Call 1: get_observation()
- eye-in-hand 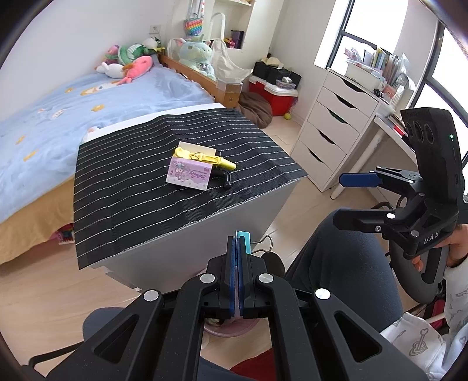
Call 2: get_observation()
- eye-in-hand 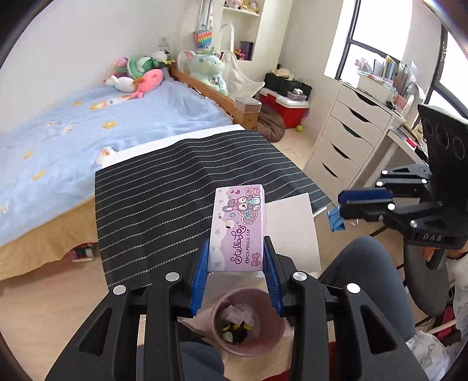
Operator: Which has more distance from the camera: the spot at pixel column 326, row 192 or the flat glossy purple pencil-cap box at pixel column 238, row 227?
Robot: the spot at pixel column 326, row 192
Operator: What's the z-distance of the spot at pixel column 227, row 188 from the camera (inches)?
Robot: Somewhere near 5.2 inches.
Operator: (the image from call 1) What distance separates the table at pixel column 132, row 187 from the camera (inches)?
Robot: About 9.8 inches.
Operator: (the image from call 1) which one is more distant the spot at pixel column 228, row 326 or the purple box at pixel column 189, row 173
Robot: I'd go with the spot at pixel column 228, row 326.
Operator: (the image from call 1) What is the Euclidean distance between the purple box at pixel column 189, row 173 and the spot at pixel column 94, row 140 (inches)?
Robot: Roughly 10.8 inches.
